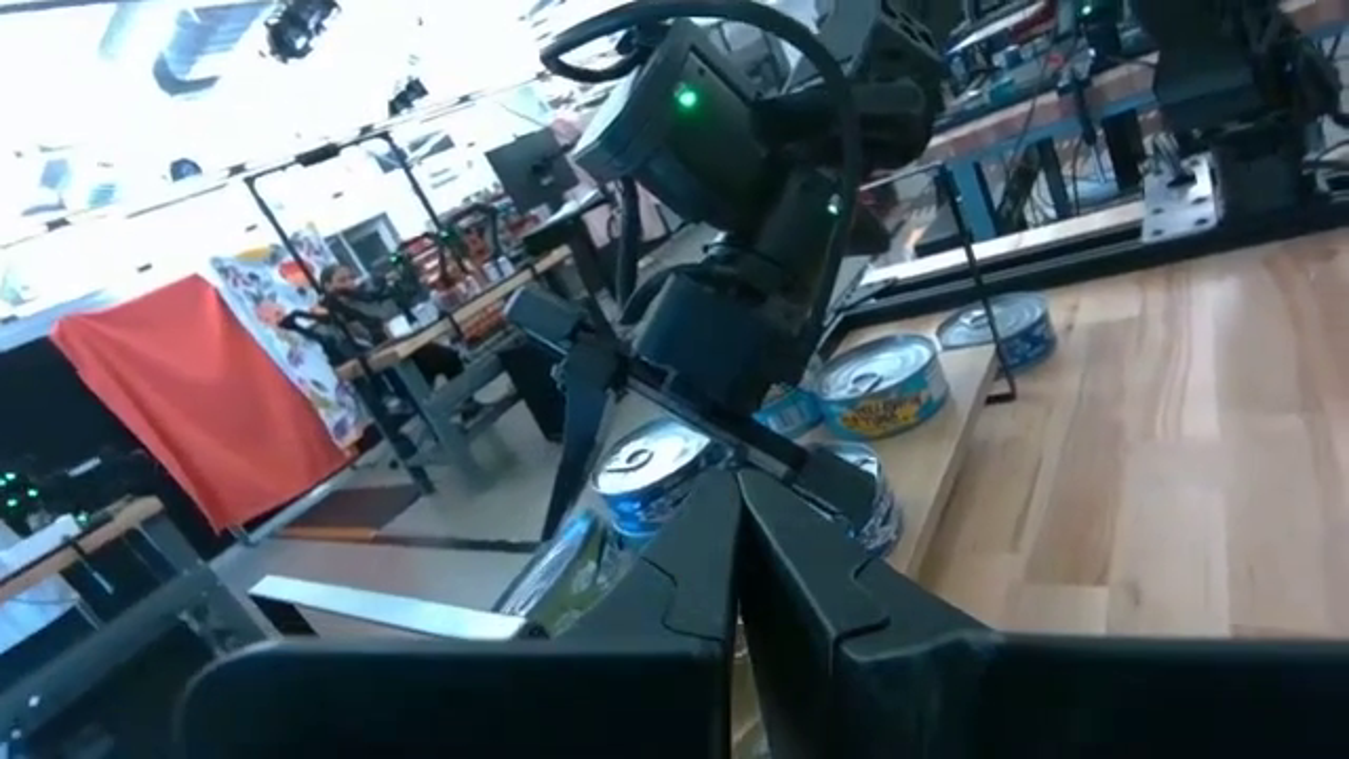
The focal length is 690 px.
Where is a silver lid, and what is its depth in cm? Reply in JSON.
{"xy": [888, 359], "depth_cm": 45.5}
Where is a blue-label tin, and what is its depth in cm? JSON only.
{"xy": [662, 454], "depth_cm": 40.3}
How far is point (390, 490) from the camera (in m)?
4.228
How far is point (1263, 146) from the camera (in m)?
0.501
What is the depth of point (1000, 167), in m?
1.558
